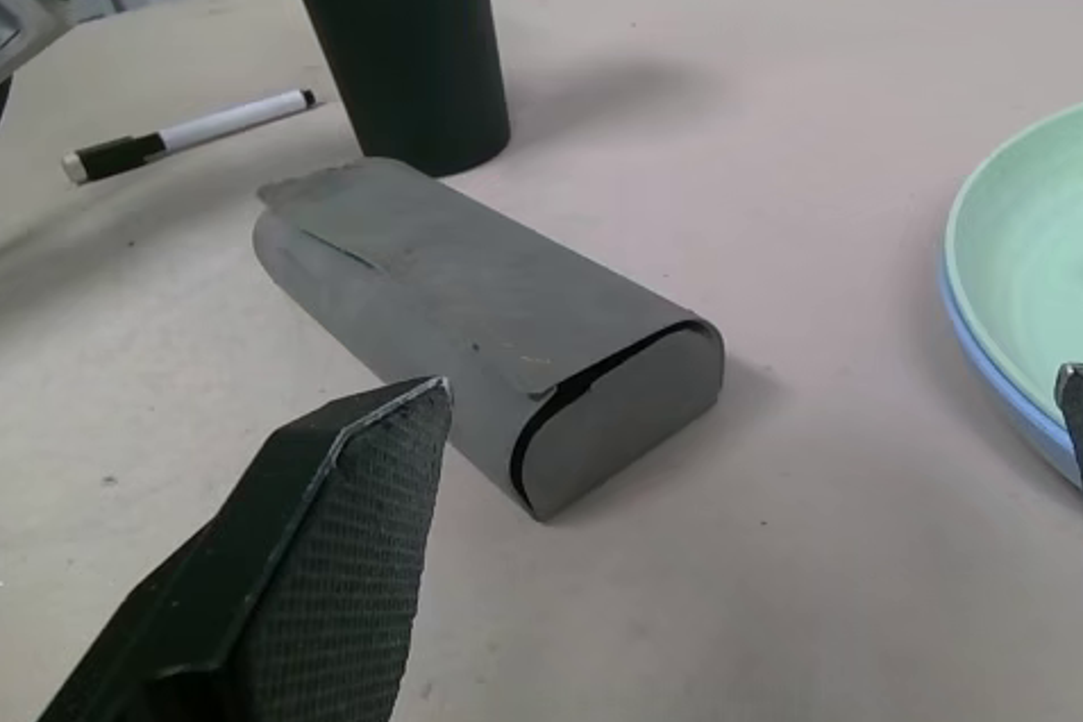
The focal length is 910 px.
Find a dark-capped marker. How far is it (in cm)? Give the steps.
Location: (194, 128)
Endpoints: (67, 171), (316, 100)
Size in the image = sqrt((316 - 67)^2 + (171 - 100)^2) = 259 px
Real size ≈ 11.0 cm
Depth = focal length * real size / size in the image = 910 * 11.0 / 259 = 38.6 cm
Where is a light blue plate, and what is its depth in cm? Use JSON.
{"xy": [981, 350], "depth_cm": 18.4}
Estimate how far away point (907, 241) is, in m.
0.27
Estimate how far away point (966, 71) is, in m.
0.37
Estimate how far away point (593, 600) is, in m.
0.18
